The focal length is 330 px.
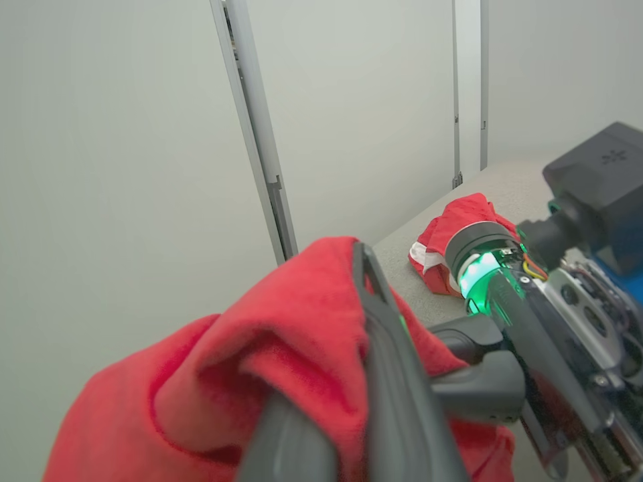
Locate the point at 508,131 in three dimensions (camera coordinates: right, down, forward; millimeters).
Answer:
(698, -411, 1138)

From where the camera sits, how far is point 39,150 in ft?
1.583

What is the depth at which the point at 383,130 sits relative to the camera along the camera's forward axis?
40.97 inches

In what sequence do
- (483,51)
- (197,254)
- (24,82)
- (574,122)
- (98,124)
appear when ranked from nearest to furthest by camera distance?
(24,82), (98,124), (197,254), (574,122), (483,51)

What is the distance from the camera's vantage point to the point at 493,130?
3.861ft

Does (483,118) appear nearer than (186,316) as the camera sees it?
No

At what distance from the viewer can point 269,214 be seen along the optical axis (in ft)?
2.611

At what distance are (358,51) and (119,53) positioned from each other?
0.612m

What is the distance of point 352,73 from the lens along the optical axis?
0.896m

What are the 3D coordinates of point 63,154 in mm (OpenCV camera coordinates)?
(-374, -127, 503)

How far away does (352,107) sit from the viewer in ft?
3.023

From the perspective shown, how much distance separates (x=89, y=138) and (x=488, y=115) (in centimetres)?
122.4

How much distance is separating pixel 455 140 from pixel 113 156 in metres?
1.264

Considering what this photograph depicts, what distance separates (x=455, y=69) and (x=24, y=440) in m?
1.554

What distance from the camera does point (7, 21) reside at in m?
0.428

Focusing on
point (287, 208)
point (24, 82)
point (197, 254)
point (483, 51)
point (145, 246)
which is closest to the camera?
point (24, 82)

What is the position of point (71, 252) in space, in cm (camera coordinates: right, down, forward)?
(-38.1, 1.8, 53.3)

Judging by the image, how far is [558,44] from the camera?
0.910m

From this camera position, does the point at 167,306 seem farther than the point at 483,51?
No

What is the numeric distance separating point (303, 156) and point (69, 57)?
0.473 metres

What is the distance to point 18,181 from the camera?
0.473m

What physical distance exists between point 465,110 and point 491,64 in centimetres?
19.3
